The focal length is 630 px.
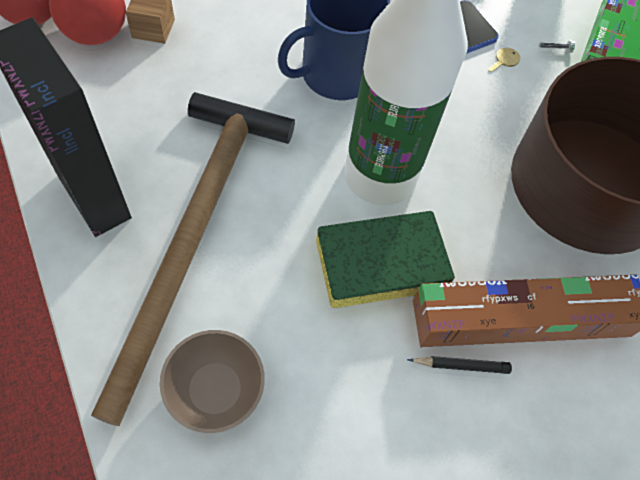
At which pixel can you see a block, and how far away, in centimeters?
(150,19), 68.8 centimeters

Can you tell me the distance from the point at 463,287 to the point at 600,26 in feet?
1.256

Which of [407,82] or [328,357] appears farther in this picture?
[328,357]

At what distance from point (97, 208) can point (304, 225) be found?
19.5 cm

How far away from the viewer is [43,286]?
0.571 metres

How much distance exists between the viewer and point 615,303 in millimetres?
560

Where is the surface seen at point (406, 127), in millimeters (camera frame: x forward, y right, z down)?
(527, 72, -93)

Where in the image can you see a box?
(530,310)

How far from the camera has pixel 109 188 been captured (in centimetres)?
55.2

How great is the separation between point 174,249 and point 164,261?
0.014 metres

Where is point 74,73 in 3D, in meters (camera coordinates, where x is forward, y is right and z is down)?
(0.689, -0.272, -0.185)

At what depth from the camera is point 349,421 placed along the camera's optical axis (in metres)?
0.535

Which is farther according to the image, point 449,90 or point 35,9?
point 35,9

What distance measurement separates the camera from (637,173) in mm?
673

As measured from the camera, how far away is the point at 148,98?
68.0cm

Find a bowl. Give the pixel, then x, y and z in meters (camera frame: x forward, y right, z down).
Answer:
[212,381], at (0.537, -0.092, 0.121)

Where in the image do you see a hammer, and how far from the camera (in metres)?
(185,242), 0.574 metres

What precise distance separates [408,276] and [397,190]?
92mm

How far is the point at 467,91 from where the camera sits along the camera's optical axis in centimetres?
71.6

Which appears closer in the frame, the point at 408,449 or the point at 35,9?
the point at 408,449

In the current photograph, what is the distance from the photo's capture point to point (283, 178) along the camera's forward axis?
64.4 cm
